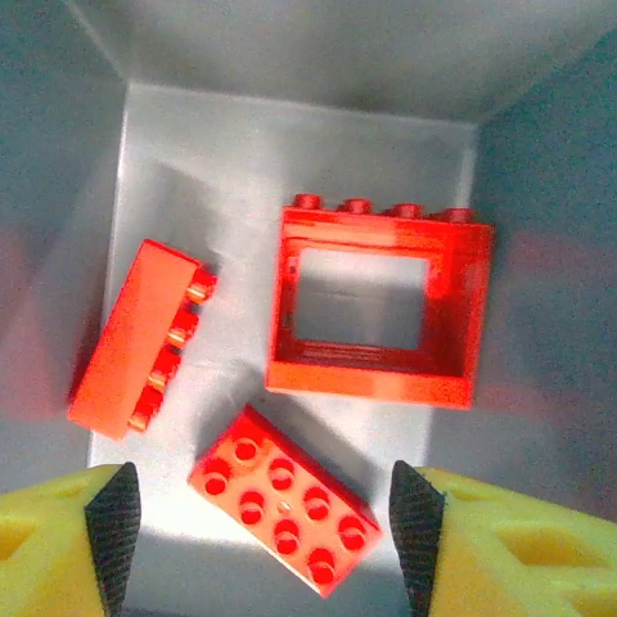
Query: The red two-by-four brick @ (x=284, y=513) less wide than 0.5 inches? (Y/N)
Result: N
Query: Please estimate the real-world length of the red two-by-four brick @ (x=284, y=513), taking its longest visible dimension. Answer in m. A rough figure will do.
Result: Probably 0.07 meters.
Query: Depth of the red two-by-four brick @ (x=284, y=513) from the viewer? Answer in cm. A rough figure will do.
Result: That's 17 centimeters.
